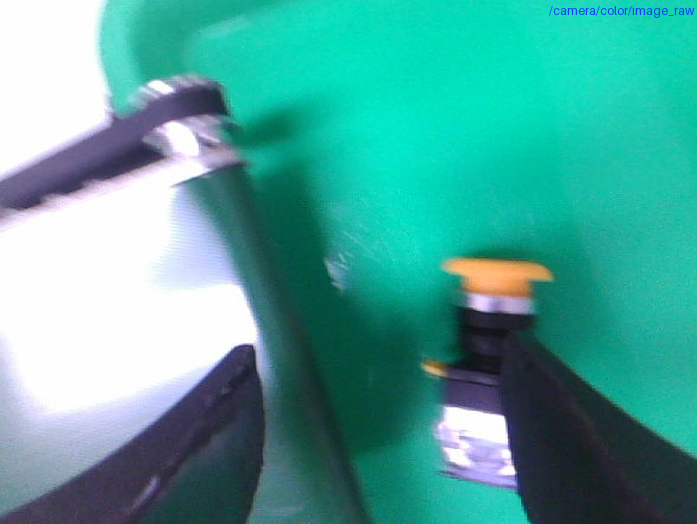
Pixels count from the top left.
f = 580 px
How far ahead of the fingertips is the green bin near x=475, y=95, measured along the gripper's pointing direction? approximately 14.5 cm
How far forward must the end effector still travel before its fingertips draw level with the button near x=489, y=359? approximately 8.1 cm
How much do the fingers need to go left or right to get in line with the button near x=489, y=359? right 3.7 cm
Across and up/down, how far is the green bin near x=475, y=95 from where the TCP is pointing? right 3.6 cm, then up 3.6 cm
